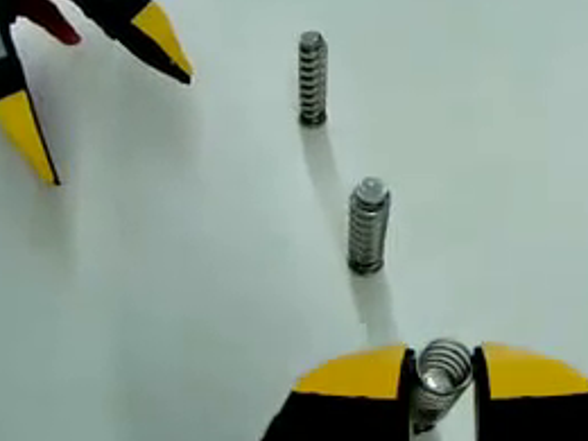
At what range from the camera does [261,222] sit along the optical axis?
0.772 feet

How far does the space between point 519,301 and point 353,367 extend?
137mm

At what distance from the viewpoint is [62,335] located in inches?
8.16

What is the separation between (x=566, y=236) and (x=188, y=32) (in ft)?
0.93

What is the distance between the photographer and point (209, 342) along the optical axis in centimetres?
20.4

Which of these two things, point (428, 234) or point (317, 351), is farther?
point (428, 234)

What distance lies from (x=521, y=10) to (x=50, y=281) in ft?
1.26

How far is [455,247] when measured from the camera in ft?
0.72

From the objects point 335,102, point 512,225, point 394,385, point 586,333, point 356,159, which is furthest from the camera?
point 335,102

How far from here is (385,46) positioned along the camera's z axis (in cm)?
30.5

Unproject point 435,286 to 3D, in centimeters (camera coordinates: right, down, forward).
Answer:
(6.2, 3.1, 21.0)

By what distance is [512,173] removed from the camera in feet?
0.79

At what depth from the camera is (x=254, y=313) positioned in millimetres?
210

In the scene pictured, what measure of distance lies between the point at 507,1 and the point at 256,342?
0.33 meters

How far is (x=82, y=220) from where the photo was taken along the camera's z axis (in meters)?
0.24

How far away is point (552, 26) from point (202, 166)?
0.946 feet

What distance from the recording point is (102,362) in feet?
0.66

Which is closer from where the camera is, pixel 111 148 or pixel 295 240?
pixel 295 240

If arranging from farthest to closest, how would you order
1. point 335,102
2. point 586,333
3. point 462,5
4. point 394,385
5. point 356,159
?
1. point 462,5
2. point 335,102
3. point 356,159
4. point 586,333
5. point 394,385

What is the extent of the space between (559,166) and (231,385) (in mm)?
209

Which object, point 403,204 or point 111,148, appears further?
point 111,148

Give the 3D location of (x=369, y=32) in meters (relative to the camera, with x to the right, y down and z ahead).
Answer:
(0.050, -0.131, 0.314)

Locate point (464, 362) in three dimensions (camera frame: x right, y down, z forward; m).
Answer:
(0.042, 0.039, 0.117)
